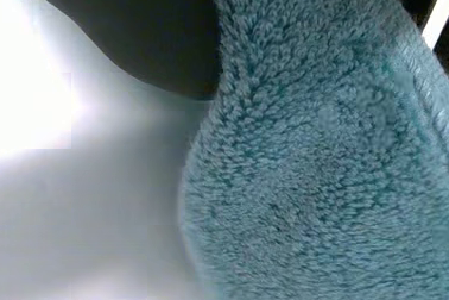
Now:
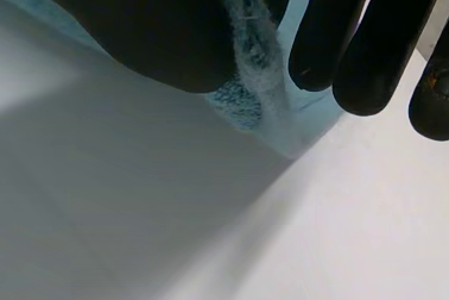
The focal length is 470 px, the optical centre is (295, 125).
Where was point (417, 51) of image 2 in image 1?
out of view
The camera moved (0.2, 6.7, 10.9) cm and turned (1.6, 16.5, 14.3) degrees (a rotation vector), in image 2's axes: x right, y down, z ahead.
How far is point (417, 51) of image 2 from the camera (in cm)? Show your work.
In image 1: out of view, so can't triangulate
Depth by eye ≈ 62.3 cm
